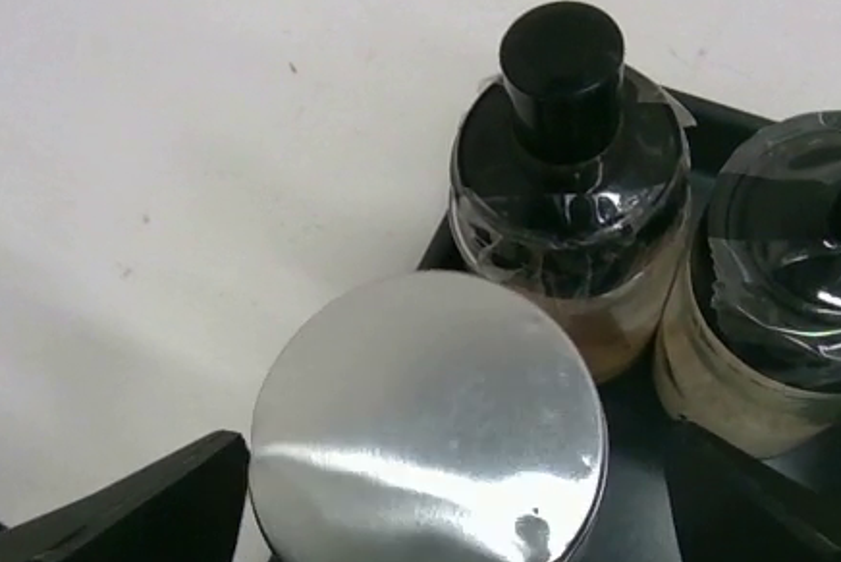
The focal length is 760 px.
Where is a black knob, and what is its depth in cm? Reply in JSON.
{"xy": [560, 58], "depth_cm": 14.7}
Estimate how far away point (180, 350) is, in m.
0.289
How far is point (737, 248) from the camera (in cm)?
16.5
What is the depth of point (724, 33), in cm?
31.1
